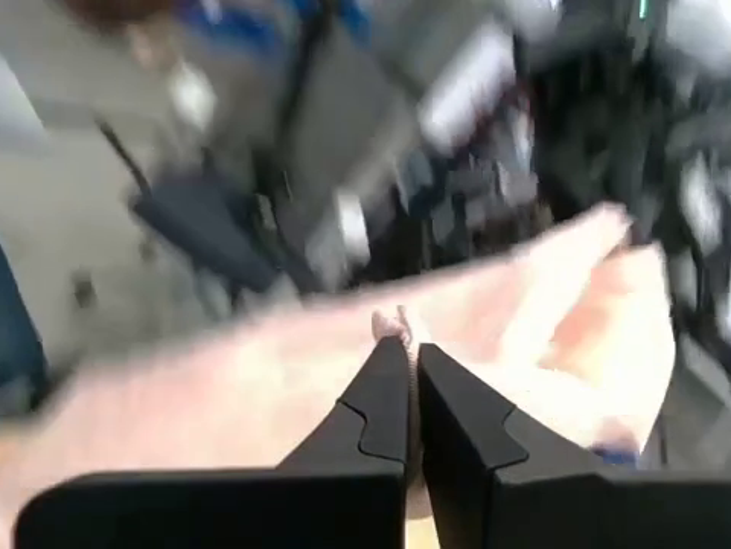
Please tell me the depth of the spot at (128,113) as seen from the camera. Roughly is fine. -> About 2.6 m.
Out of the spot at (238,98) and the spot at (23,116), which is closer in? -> It's the spot at (23,116).
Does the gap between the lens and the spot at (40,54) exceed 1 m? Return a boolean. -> true
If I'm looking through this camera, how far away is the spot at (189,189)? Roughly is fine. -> Close to 1.5 m.
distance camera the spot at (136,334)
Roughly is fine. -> Looks like 1.6 m.
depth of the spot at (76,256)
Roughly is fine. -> About 1.7 m from the camera.
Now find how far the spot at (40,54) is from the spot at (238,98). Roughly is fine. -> Straight line: 1.7 m.
